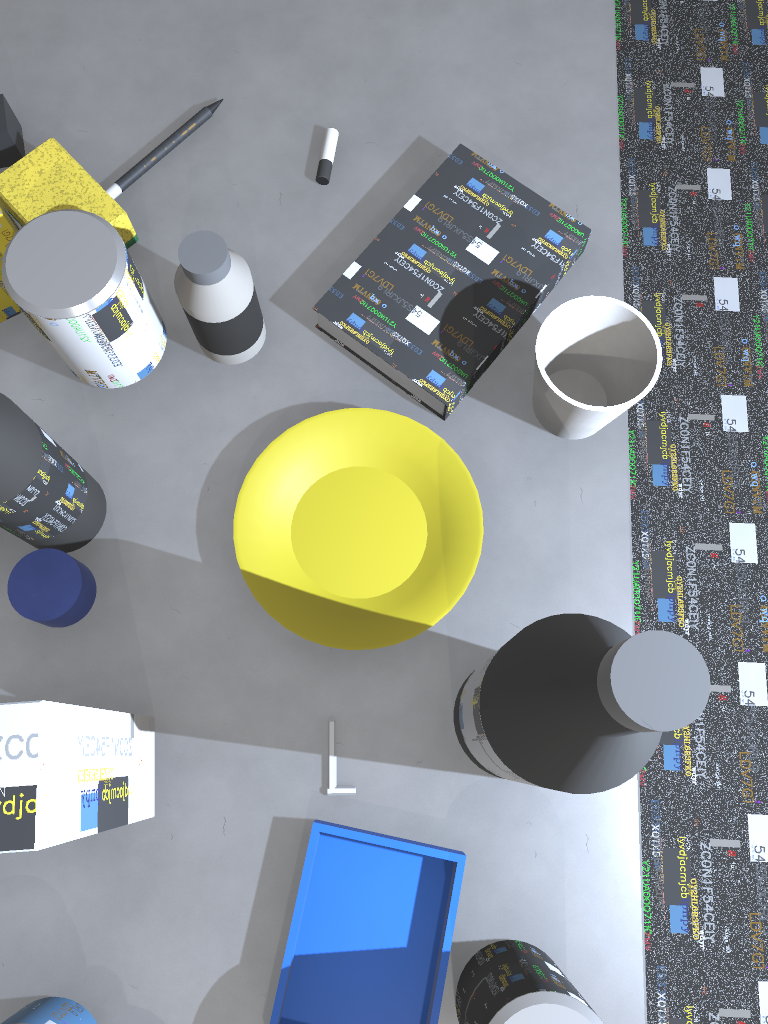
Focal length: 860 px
Prompt: Find the distance between the can at column 85, row 297 and the camera. Answer in a sentence.
Response: From the lens, the can at column 85, row 297 is about 0.506 m away.

Prompt: I'd like to know which is nearer the camera: the point at column 571, row 917 or the point at column 432, row 295. Answer in a sentence.
Response: Between the point at column 571, row 917 and the point at column 432, row 295, the one more in the foreground is the point at column 571, row 917.

Prompt: Tell me: the book at column 451, row 280 or the point at column 657, row 622, which is nearer the camera? Answer in a sentence.
Response: Of the book at column 451, row 280 and the point at column 657, row 622, the lower depth value goes to the book at column 451, row 280.

